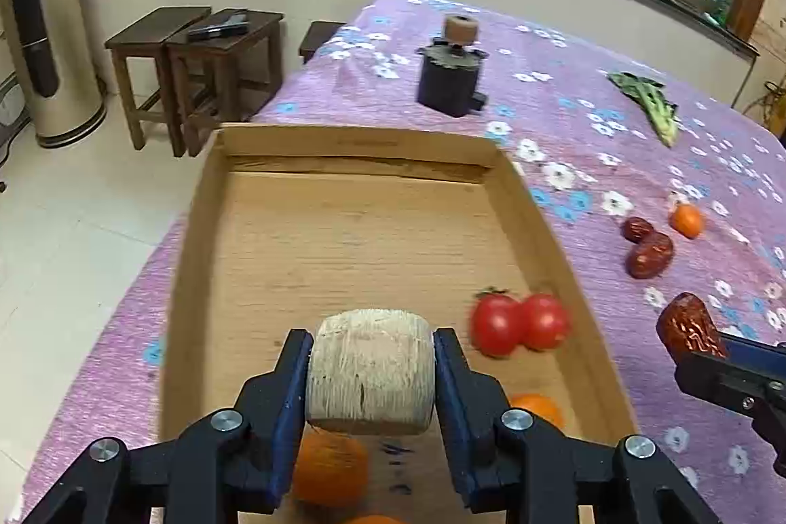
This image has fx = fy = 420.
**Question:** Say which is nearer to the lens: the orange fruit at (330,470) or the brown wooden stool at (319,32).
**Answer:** The orange fruit

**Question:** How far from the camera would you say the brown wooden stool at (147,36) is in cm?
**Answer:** 113.8 centimetres

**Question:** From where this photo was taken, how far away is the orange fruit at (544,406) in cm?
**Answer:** 17.1 centimetres

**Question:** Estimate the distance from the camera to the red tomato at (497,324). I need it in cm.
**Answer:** 20.1 centimetres

